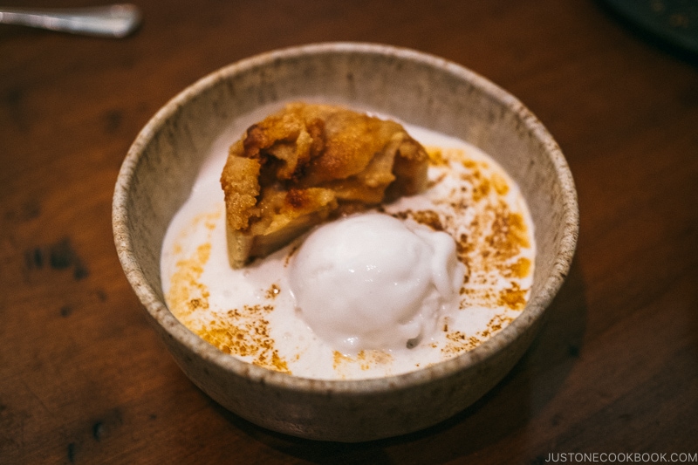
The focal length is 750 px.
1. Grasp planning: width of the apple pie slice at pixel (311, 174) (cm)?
4.1
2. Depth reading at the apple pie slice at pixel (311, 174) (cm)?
25.6
